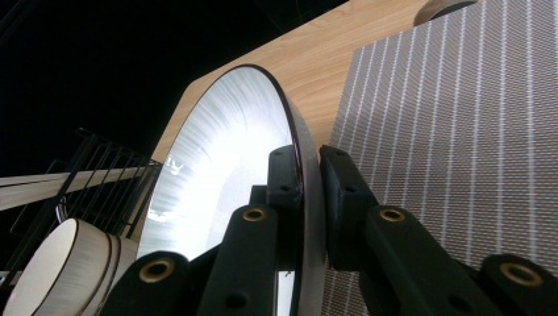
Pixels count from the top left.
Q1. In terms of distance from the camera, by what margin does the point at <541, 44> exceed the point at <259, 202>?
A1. 9.0 cm.

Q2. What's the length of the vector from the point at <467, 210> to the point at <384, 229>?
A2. 12.6 cm.

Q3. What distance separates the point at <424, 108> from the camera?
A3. 20.9 cm.

